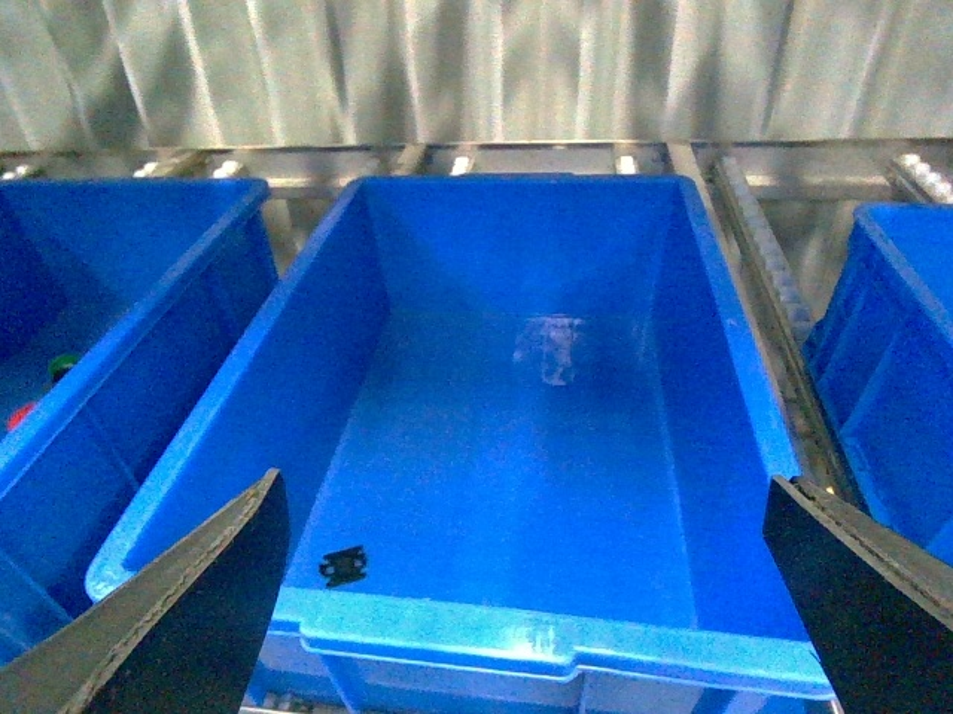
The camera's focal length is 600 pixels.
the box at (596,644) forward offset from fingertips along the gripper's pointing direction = 0.076 meters
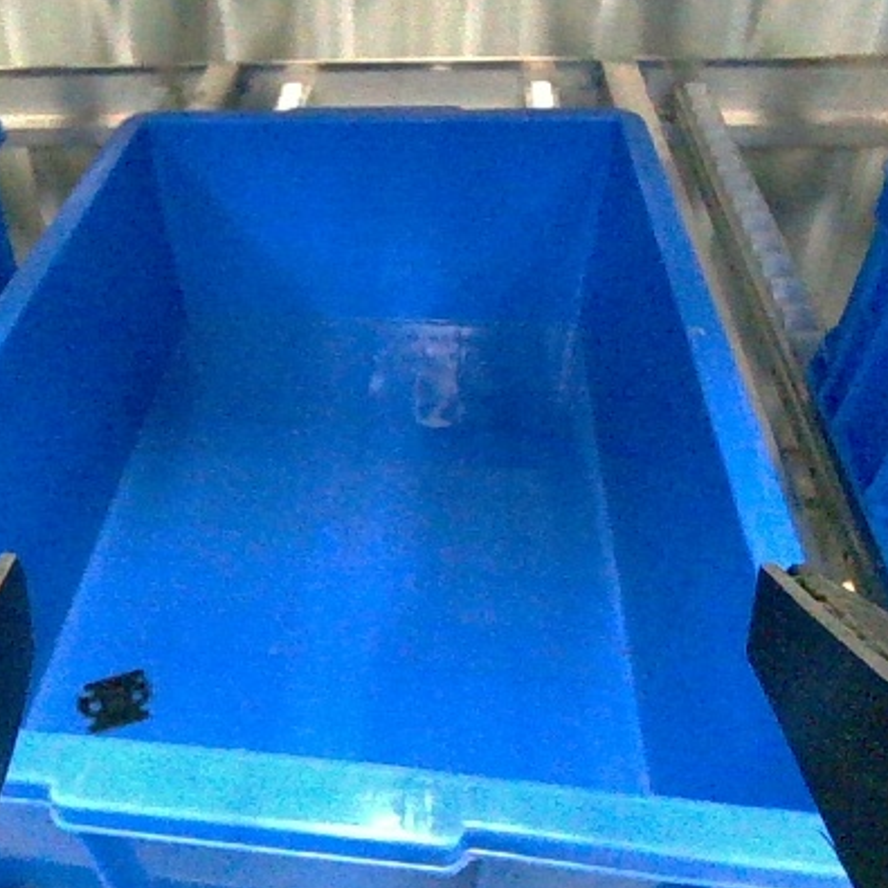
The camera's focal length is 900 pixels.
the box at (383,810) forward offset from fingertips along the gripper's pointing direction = 0.079 meters
